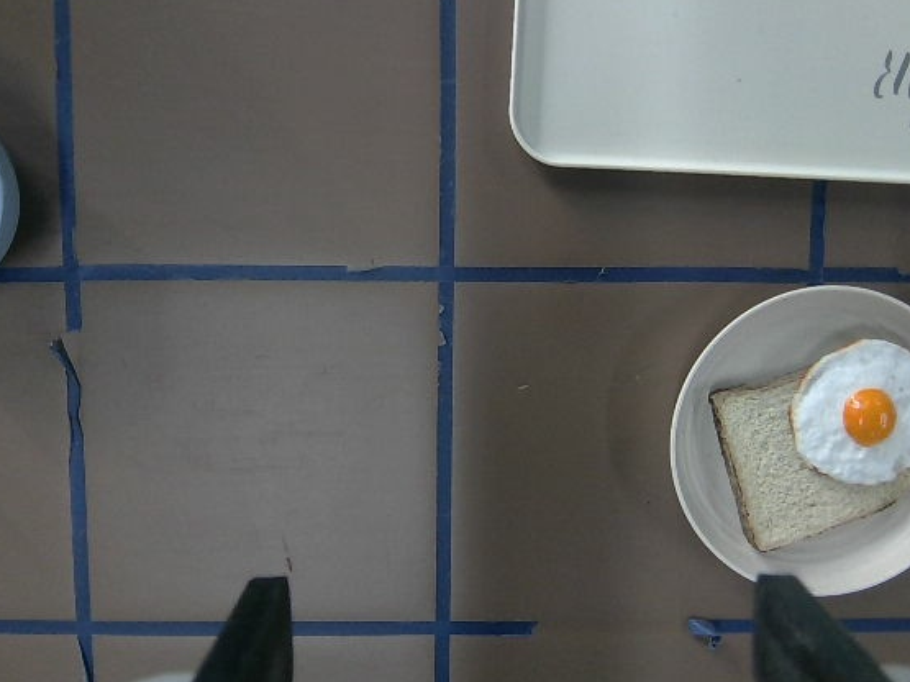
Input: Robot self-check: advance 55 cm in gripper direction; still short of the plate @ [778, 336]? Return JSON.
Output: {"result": false}
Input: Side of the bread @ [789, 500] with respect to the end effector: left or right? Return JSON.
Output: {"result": "right"}
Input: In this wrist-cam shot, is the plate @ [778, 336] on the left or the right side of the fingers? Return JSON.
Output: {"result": "right"}
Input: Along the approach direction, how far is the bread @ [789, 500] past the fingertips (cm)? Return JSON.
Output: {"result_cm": 32.0}
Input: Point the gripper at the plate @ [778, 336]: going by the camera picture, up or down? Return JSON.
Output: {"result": "up"}
